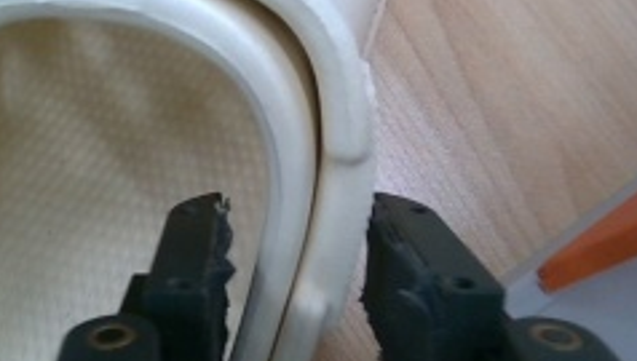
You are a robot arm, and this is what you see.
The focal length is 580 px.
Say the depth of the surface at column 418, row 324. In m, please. ~0.081m
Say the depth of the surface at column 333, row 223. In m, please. ~0.096m
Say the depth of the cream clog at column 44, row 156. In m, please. ~0.150m
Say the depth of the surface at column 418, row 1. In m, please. ~0.178m
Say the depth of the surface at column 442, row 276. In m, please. ~0.079m
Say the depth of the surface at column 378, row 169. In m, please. ~0.167m
